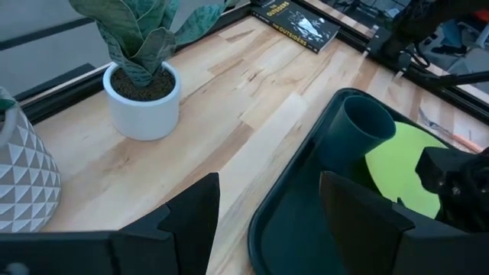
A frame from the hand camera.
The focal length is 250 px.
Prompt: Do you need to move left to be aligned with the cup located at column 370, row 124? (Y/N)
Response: N

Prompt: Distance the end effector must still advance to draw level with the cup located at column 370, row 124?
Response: around 0.269 metres

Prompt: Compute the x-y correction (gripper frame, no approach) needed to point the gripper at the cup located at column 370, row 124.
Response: right by 0.180 metres / down by 0.052 metres

